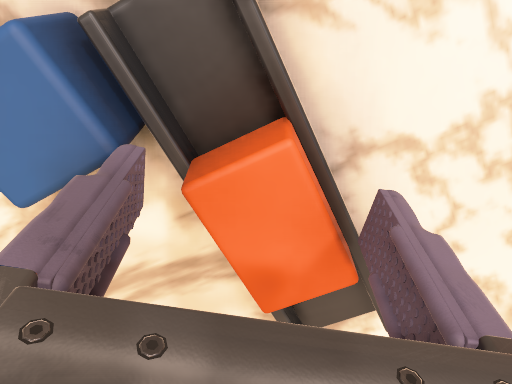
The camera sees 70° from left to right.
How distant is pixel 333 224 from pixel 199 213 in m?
0.056

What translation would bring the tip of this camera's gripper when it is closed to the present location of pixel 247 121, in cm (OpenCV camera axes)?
(-0.5, -3.6, 2.0)

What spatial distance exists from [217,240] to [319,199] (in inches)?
1.84

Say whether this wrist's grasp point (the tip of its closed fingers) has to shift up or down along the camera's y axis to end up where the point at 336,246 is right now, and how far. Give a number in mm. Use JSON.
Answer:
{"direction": "down", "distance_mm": 21}

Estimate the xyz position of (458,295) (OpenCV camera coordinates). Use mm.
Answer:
(54, 28, 98)

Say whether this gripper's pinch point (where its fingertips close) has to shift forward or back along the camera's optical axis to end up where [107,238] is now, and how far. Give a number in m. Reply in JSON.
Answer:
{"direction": "back", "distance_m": 0.042}

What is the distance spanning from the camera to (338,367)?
0.061 metres

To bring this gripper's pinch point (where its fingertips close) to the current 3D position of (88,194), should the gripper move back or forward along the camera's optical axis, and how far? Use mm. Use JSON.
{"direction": "back", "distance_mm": 47}

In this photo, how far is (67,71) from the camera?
13.9 cm

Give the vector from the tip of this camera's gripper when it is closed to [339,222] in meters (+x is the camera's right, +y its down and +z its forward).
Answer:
(0.040, 0.013, 0.026)

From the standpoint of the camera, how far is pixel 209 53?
0.521ft

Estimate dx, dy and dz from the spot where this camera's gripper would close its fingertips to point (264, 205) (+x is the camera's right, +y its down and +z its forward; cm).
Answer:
(0.2, 0.3, -0.6)

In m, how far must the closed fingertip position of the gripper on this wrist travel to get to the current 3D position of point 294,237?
0.023

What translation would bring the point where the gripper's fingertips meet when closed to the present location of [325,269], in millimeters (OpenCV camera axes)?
(30, 33, 10)

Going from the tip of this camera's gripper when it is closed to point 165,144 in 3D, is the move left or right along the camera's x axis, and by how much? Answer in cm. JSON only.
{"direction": "left", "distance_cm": 4.1}

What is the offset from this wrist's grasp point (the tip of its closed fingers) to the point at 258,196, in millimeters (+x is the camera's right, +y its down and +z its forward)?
(0, 0, -8)

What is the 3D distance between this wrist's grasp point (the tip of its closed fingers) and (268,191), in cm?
1.0

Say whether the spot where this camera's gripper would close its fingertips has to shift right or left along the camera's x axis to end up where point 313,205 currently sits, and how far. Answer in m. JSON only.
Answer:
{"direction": "right", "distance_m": 0.022}

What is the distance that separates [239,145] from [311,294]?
77 mm

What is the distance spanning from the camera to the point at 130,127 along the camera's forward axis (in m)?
0.165
